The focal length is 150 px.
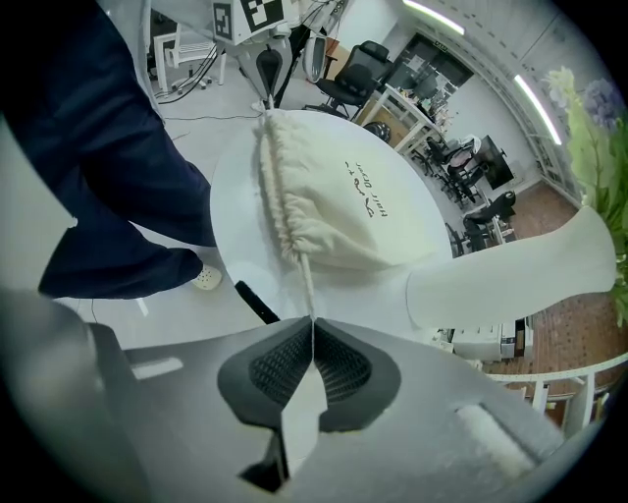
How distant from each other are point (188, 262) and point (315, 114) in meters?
0.695

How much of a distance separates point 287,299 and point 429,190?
2987 millimetres

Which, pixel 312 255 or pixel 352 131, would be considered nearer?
pixel 312 255

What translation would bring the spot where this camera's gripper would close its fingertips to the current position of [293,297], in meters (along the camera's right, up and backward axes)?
(-0.010, 0.006, -0.023)

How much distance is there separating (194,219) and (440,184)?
4116 mm

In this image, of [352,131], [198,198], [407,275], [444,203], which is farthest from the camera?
[444,203]

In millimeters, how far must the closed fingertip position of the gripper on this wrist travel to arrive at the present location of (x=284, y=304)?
27

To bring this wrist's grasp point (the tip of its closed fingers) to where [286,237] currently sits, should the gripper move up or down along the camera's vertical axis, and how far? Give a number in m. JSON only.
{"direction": "up", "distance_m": 0.060}

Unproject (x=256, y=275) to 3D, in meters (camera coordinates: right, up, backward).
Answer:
(-0.050, -0.027, -0.126)

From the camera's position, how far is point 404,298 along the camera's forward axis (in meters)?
0.173

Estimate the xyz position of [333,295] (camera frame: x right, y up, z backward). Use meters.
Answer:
(0.020, -0.049, -0.139)

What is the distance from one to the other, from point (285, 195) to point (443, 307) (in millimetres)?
214

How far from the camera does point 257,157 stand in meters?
0.165

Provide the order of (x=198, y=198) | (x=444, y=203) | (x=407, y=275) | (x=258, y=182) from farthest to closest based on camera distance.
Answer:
(x=444, y=203), (x=198, y=198), (x=407, y=275), (x=258, y=182)

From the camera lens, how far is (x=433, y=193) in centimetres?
213.3

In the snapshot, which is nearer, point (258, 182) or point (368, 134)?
point (258, 182)

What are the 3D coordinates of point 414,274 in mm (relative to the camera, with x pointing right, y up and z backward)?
(141, -41, -180)

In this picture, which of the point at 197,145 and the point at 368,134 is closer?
the point at 368,134

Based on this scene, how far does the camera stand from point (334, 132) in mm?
249

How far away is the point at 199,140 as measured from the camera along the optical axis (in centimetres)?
84.4

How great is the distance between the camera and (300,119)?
0.758ft

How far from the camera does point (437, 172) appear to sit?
2.557 meters

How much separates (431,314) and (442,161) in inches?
132.11

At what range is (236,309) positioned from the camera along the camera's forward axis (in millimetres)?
653

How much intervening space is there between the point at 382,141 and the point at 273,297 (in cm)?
45.1

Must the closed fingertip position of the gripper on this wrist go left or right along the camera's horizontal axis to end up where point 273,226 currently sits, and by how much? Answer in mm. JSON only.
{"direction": "left", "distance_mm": 32}

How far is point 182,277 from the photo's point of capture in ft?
1.663
